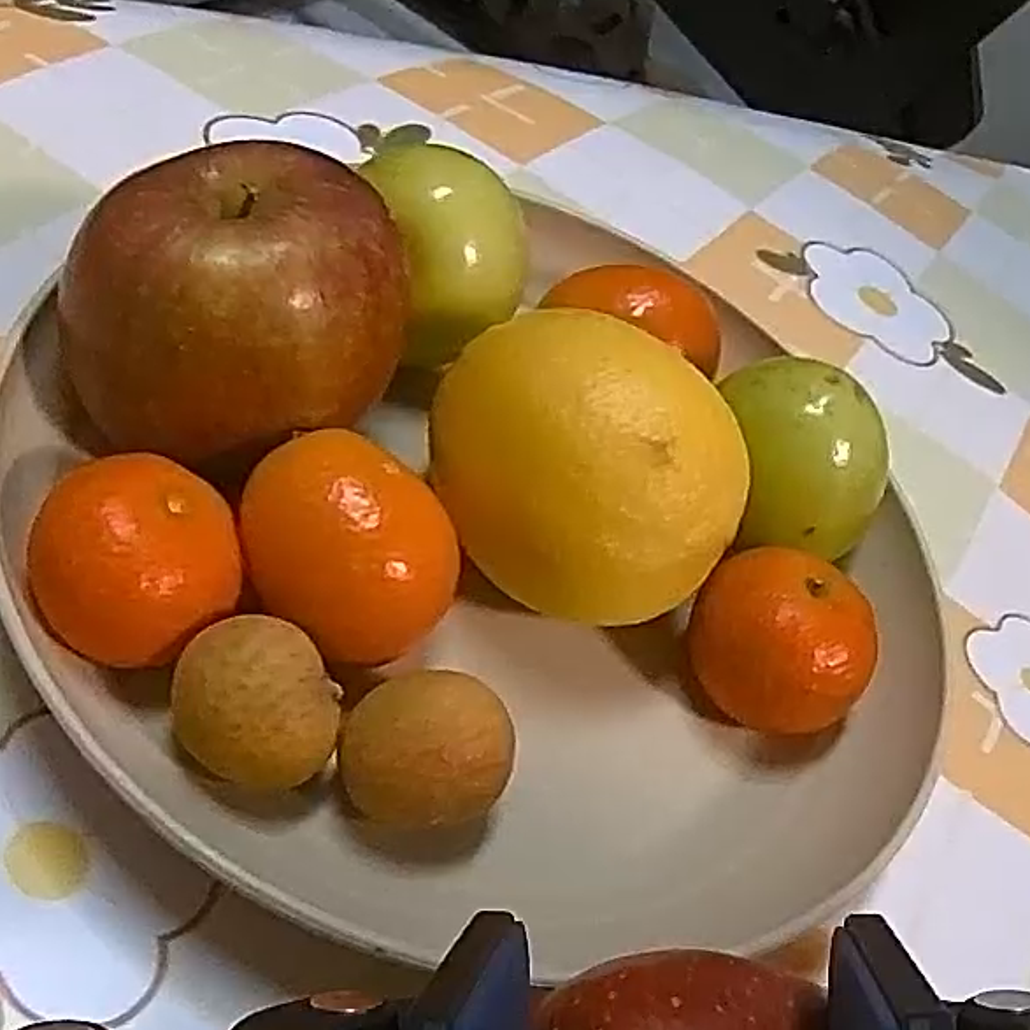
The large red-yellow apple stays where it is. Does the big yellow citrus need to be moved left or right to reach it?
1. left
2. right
1. left
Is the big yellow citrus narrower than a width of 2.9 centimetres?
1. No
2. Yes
1. No
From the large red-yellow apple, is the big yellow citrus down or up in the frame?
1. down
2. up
1. down
